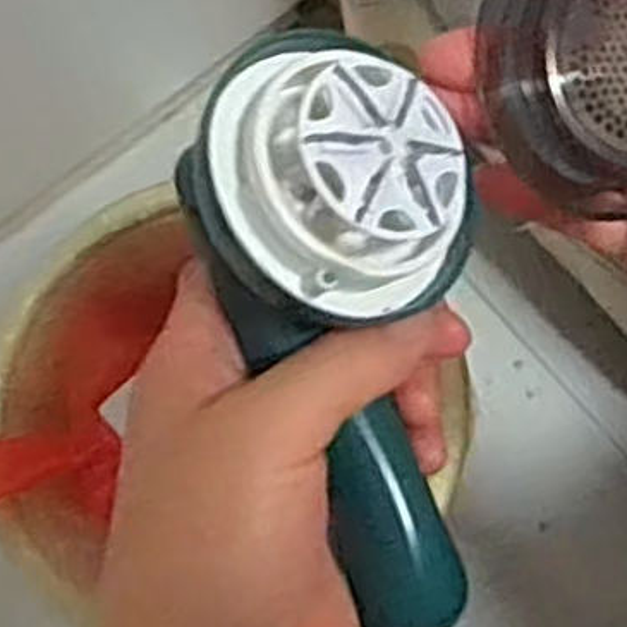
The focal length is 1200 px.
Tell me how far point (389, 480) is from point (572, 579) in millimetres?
509

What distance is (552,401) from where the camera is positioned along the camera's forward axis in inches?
31.38

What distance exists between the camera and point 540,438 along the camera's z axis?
79.7 centimetres

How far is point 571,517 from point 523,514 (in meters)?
0.03

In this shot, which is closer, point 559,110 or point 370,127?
point 370,127

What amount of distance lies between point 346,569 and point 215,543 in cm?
5.0

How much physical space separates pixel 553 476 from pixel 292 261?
55.0 cm

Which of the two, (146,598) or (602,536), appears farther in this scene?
(602,536)

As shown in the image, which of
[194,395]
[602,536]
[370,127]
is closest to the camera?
[370,127]

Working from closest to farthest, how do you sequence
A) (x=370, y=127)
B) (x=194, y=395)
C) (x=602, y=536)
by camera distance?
1. (x=370, y=127)
2. (x=194, y=395)
3. (x=602, y=536)

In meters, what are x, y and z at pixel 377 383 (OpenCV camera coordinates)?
(0.016, 0.017, 0.295)

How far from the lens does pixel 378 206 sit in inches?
10.73

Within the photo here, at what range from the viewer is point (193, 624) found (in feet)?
0.91

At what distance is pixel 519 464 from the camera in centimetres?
79.8

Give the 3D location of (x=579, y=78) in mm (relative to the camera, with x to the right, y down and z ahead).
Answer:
(68, -60, 300)

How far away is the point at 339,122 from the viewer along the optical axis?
27.0cm

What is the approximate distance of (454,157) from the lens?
28.6 centimetres

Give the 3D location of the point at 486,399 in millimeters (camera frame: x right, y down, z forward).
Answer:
(117, 58, 806)

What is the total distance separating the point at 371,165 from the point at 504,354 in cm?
54.7

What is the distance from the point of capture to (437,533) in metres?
0.32

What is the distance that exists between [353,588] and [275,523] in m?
0.05

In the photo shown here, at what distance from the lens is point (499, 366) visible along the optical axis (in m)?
0.81
